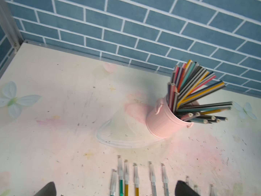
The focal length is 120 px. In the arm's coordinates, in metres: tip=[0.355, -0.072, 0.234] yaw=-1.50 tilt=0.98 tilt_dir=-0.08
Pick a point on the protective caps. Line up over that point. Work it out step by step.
Protective caps: at (136, 178)
Where the gripper would land: (94, 183)
Gap right in the picture ≈ 0.102 m
Gap up in the picture ≈ 0.011 m
Picture right, in the arm's axes = (cos(yaw), sin(yaw)) = (cos(-1.50), sin(-1.50)) = (0.071, -0.997)
Picture up, in the arm's axes = (-sin(yaw), cos(yaw)) = (0.997, 0.071)
Move = gap right × picture right + gap up × picture up = 0.102 × (0.071, -0.997) + 0.011 × (0.997, 0.071) = (0.018, -0.101) m
Target = tip + move = (0.355, -0.072) + (0.018, -0.101) = (0.373, -0.173) m
Distance to move = √(0.018² + (-0.101)²) = 0.103 m
Lined up before moving (within 0.02 m)? 0.103 ≥ 0.02, so no
